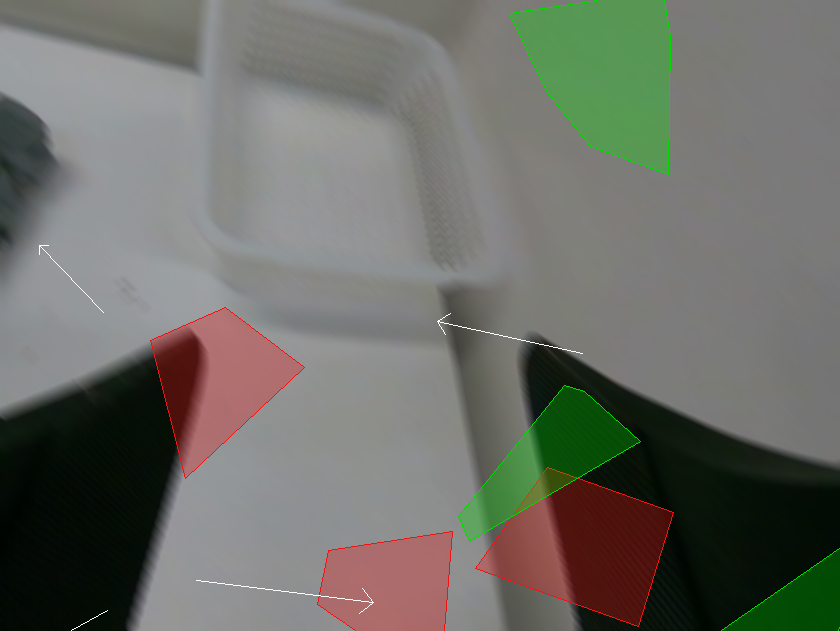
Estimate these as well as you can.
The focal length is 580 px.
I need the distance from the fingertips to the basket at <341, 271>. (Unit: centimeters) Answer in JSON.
{"value_cm": 28.3}
